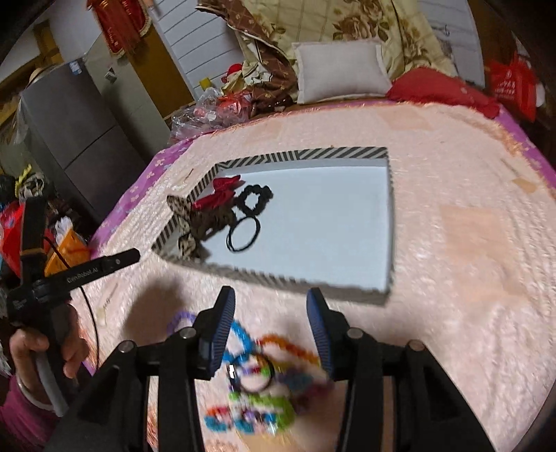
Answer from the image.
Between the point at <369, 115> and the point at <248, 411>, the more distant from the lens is the point at <369, 115>.
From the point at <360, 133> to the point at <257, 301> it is 38.4 cm.
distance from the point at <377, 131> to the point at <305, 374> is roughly 44.5 cm
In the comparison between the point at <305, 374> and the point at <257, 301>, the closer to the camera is the point at <305, 374>.
